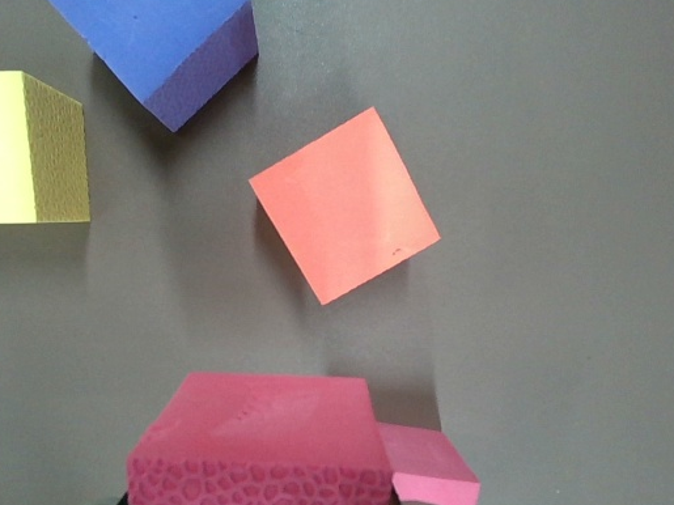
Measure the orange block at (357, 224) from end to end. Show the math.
Real size ≈ 6.1 cm
Endpoints: (310, 144), (384, 270)
Size in pixels = √((384 - 310)² + (270 - 144)²) = 146 px
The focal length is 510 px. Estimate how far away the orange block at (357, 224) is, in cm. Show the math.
Distance = focal length · real size / size in pixels = 510 · 6.1 / 146 = 21.3 cm
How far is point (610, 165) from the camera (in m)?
0.271
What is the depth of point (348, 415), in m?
0.139
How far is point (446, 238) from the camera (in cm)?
27.5
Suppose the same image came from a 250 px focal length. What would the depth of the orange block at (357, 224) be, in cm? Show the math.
Distance = focal length · real size / size in pixels = 250 · 6.1 / 146 = 10.4 cm
